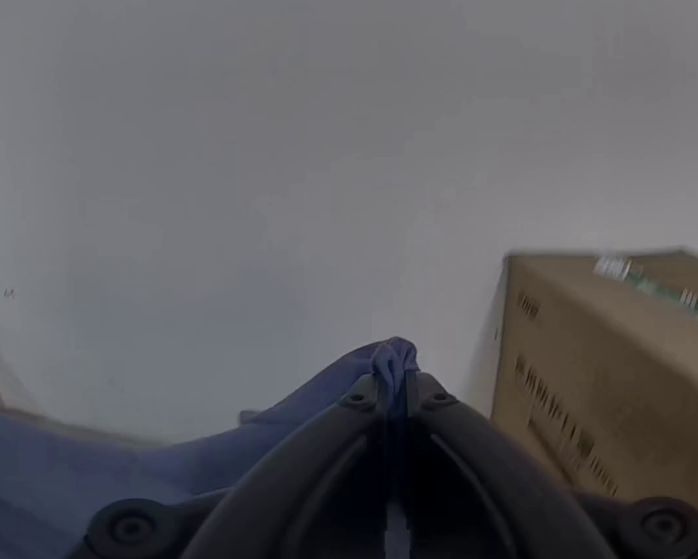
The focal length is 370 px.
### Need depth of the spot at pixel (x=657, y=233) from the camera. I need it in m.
about 0.695 metres

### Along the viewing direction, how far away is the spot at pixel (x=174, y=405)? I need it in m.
about 0.818 metres

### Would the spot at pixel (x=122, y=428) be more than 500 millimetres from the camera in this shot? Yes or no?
yes

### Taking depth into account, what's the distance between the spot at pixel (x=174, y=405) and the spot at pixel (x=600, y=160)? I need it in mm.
about 1129 millimetres

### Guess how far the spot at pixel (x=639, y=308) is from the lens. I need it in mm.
about 423 millimetres

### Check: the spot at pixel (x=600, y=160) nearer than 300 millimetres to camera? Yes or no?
no

